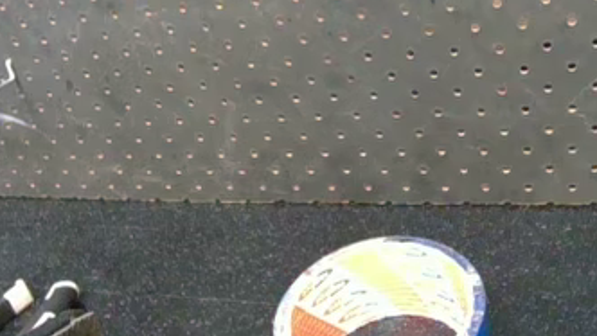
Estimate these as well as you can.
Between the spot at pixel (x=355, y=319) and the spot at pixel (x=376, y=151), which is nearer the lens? the spot at pixel (x=355, y=319)
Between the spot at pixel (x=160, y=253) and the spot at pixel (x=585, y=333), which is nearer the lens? the spot at pixel (x=585, y=333)
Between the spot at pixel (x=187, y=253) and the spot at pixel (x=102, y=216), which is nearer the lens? the spot at pixel (x=187, y=253)
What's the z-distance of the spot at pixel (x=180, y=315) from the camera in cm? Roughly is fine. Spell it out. thirty-six centimetres
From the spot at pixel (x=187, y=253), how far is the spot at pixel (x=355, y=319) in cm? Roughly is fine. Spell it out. fourteen centimetres
